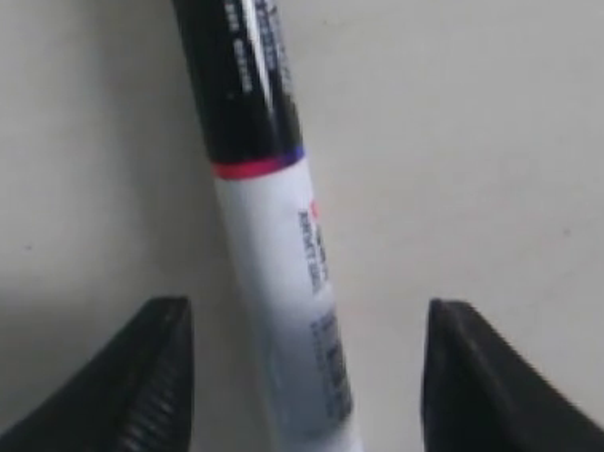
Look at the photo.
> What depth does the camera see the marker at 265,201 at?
approx. 11.1 cm
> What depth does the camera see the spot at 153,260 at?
approx. 13.0 cm
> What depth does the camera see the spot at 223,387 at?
approx. 13.9 cm
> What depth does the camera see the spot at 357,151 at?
approx. 12.5 cm
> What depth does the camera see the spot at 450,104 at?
approx. 12.3 cm
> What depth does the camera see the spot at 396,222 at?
approx. 13.0 cm
